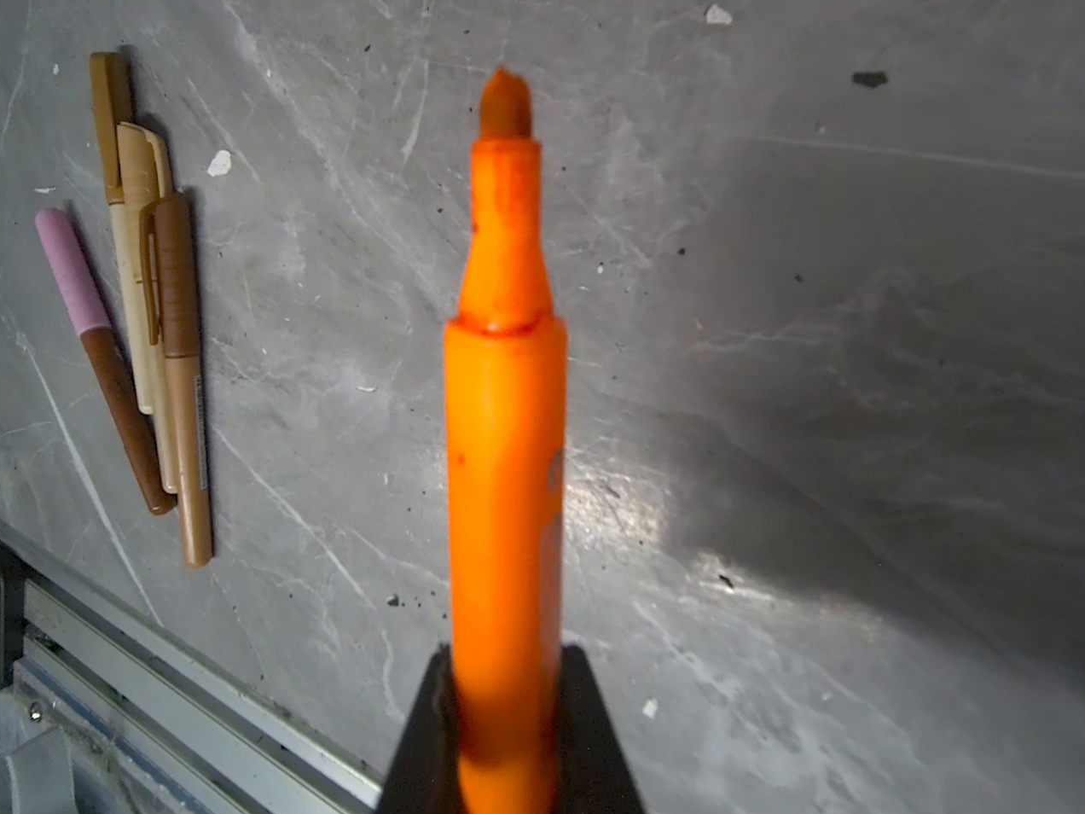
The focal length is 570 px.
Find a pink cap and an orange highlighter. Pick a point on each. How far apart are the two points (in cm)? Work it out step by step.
Pink cap: pixel (86, 313), depth ≈ 24.7 cm
Orange highlighter: pixel (507, 334), depth ≈ 5.9 cm
Difference in the image plane ≈ 18.1 cm
Depth difference = 24.7 - 5.9 = 18.8 cm
Straight-line distance = √(difference in the image plane² + depth difference²) = √(18.1² + 18.8²) = 26.1 cm
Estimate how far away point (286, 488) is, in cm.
21.1
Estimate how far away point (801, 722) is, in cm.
13.7
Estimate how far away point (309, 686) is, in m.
0.21
